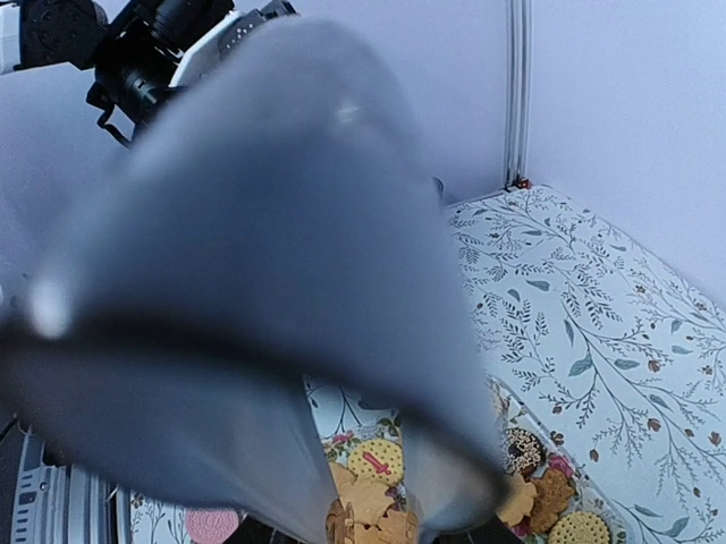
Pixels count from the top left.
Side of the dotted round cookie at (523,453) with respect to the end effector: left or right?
right
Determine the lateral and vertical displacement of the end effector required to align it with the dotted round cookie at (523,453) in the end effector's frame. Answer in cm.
12.4 cm to the right, 15.6 cm down
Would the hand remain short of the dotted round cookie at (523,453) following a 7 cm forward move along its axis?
yes
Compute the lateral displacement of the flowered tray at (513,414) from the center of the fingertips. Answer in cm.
12.9 cm to the right
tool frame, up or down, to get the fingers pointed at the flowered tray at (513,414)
down
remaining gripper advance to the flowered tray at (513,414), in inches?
approximately 6.3 in
